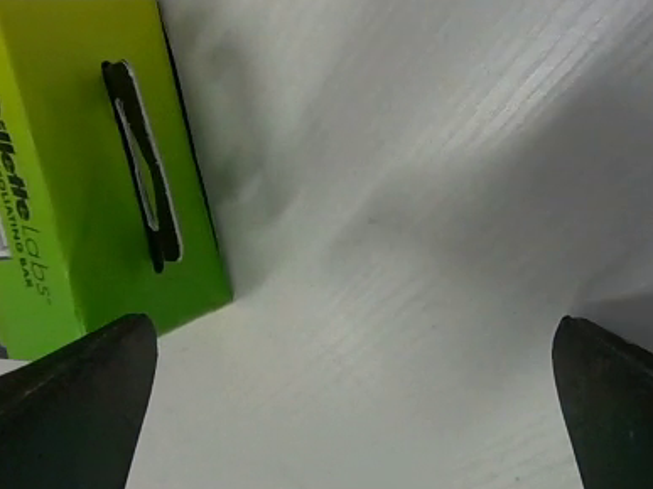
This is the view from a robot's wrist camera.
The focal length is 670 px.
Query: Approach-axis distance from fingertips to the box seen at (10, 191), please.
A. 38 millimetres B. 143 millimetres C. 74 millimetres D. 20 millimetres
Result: A
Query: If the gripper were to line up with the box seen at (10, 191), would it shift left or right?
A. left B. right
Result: A
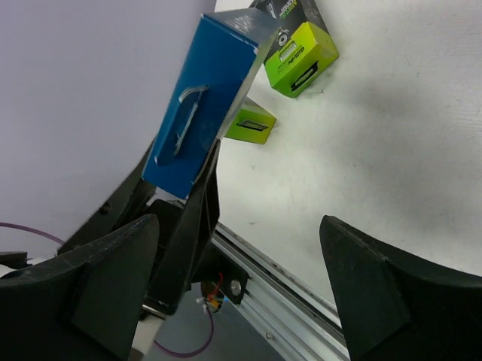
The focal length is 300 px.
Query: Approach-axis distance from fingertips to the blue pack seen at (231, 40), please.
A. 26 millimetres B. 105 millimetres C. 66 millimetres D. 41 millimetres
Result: C
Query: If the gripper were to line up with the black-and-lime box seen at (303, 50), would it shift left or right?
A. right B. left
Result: A
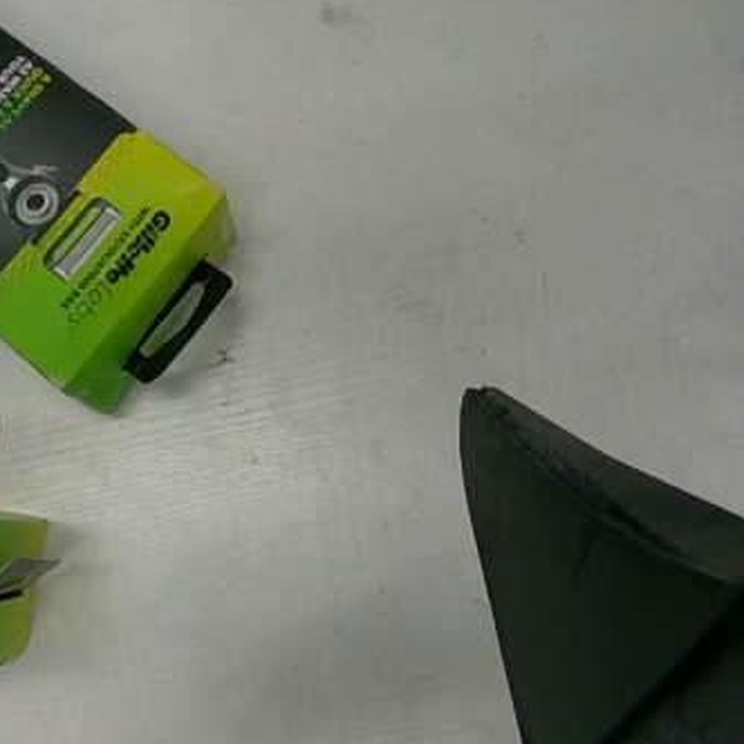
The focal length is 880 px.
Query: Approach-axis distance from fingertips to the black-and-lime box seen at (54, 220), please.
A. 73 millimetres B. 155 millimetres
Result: B
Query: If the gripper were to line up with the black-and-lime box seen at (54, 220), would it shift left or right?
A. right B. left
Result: B
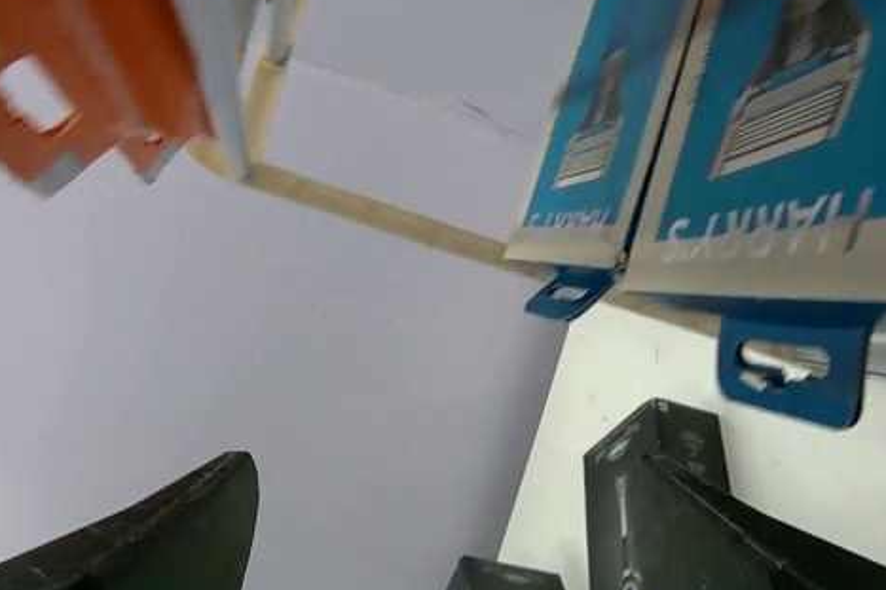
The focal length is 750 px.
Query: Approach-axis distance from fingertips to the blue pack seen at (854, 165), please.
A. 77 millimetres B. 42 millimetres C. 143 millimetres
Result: B
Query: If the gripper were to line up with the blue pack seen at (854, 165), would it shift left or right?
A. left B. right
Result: B
